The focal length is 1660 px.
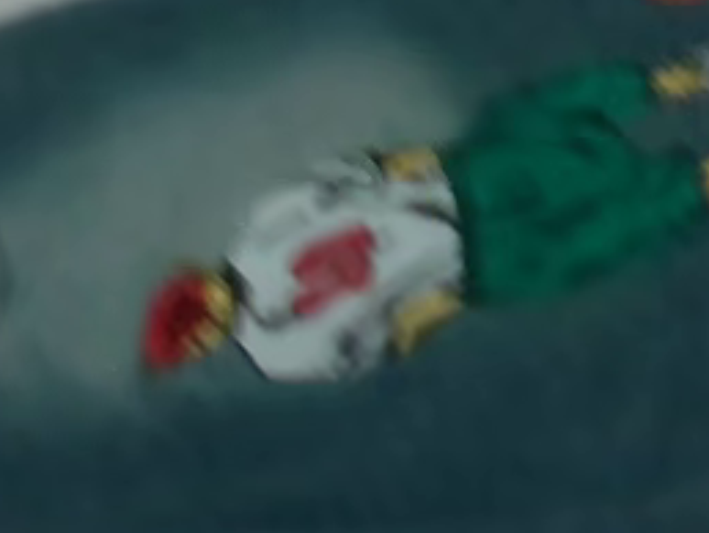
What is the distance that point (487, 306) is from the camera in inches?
13.80

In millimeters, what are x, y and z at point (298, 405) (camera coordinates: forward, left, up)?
(361, 12, -30)

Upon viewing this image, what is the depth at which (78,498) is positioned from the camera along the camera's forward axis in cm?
37.6

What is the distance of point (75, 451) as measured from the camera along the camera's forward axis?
384 mm

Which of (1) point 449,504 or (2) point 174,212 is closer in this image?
(1) point 449,504

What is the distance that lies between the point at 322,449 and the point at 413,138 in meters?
0.08

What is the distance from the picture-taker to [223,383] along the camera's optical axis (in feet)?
1.23

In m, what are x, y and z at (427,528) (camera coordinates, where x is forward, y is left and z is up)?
(0.320, -0.014, -0.050)

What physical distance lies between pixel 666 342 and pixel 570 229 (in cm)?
3.9

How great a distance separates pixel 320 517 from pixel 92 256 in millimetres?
111

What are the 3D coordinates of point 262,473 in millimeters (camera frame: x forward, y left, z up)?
(355, 19, -44)

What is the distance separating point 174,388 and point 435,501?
7.9 cm

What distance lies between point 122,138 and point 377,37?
7.3cm

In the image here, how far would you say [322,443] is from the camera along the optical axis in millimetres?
352

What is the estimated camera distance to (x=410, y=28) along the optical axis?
0.41 meters

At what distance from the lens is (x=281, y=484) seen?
1.149 feet

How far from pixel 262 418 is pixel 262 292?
34mm

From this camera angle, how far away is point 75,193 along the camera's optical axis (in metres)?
0.43

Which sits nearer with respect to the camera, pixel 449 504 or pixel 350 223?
pixel 449 504

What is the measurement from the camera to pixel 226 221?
0.40 meters
